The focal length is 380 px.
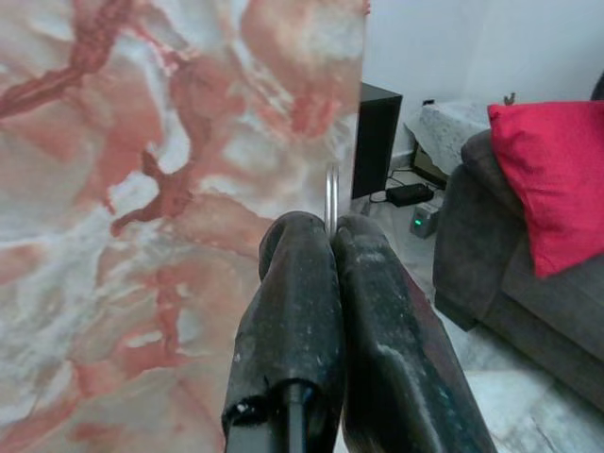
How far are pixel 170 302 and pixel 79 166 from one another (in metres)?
0.12

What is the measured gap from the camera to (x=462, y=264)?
0.86 metres

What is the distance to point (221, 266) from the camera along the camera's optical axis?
0.955 ft

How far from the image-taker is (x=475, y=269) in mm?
842

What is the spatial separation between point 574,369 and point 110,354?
0.88 m

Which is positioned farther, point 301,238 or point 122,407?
point 122,407

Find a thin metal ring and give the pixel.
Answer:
(332, 196)

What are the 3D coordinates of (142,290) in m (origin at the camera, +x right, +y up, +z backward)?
(-0.106, -0.049, -0.260)

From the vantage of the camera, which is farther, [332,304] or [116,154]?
[116,154]

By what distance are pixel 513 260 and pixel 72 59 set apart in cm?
82.4

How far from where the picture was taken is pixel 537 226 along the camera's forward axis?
0.68 meters

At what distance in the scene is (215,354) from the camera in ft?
1.10

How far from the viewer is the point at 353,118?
0.30 metres

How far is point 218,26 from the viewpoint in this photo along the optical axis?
20.9 centimetres

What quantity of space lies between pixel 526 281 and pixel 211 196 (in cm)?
73.6

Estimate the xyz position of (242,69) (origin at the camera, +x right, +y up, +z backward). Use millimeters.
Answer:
(-33, 91, -229)

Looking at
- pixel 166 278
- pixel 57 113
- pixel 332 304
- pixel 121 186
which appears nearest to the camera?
pixel 332 304

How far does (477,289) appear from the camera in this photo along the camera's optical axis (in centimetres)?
84.8
